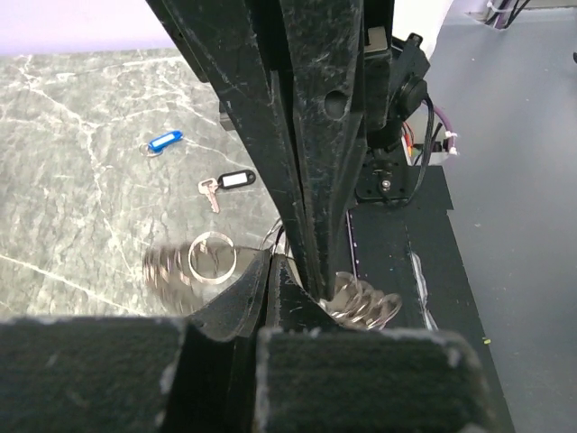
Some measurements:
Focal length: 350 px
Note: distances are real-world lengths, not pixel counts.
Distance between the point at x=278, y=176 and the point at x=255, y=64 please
roughly 3.6 centimeters
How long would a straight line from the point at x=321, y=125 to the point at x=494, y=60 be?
roughly 58.7 centimeters
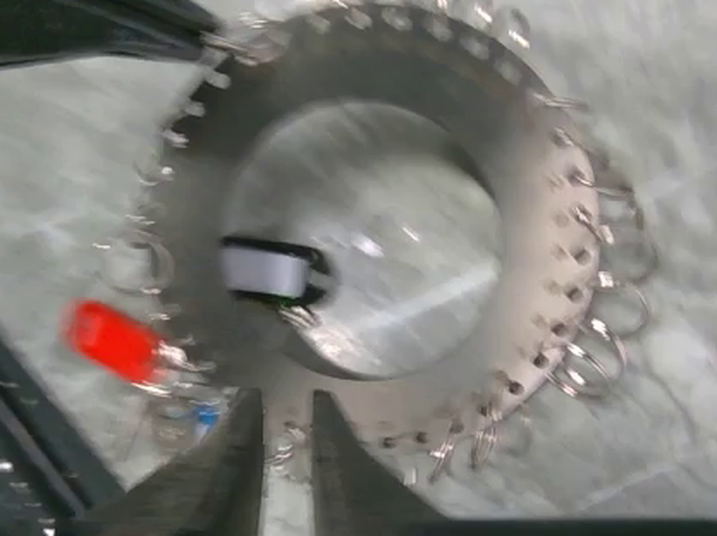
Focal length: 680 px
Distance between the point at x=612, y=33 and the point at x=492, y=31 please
roughly 3.6 centimeters
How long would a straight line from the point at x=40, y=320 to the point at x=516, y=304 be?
roughly 19.1 centimeters
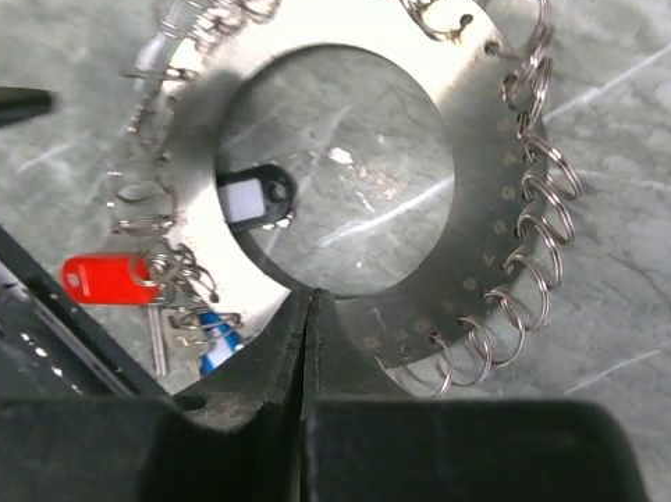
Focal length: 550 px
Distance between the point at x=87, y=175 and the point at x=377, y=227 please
roughly 13.2 centimeters
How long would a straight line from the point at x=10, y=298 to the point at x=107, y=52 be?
roughly 14.0 centimeters
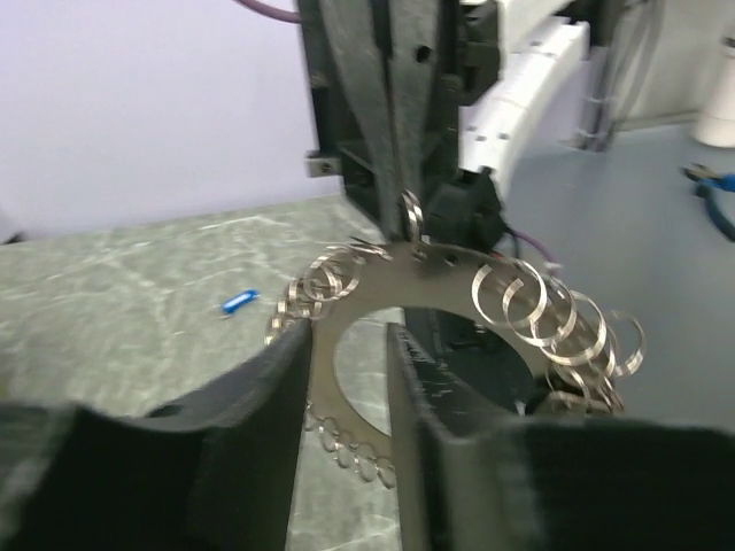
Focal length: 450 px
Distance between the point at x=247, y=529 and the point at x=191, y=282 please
roughly 59.3 centimeters
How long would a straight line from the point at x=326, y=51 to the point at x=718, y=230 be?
roughly 55.7 centimeters
